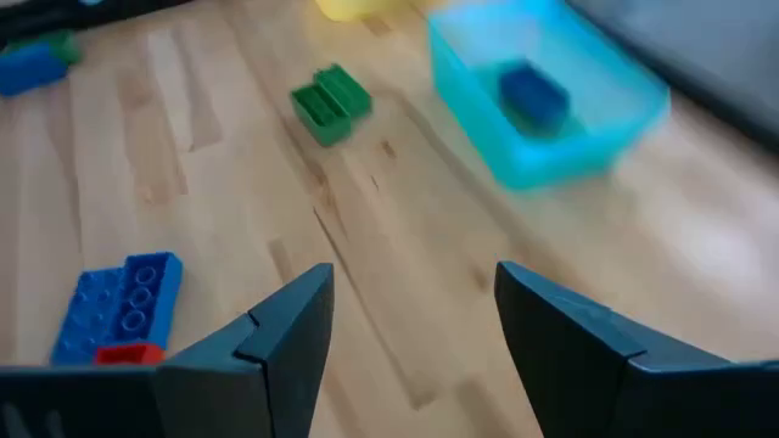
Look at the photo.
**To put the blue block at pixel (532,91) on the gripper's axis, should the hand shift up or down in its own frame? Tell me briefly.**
The gripper should go up.

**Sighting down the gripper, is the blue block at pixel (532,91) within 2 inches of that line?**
No.

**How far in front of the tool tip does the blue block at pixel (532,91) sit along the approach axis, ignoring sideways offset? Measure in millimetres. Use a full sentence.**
The remaining forward travel before the fingers are even with the blue block at pixel (532,91) is 281 millimetres.

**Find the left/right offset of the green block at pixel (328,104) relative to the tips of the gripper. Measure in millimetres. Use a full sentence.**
Measured left/right from the fingertips, the green block at pixel (328,104) sits 66 millimetres to the left.

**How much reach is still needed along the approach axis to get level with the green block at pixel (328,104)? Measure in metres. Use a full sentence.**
Along where the gripper points, the separation between its tips and the green block at pixel (328,104) is 0.28 metres.

